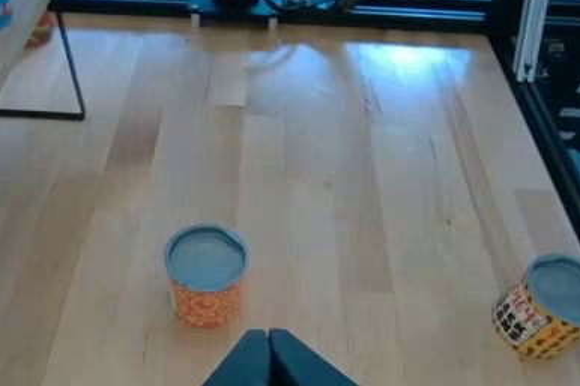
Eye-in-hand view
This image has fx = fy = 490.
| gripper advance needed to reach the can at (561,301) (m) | 0.238 |
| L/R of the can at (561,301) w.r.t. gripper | right |
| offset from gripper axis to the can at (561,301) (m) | right 0.248 and down 0.094 |
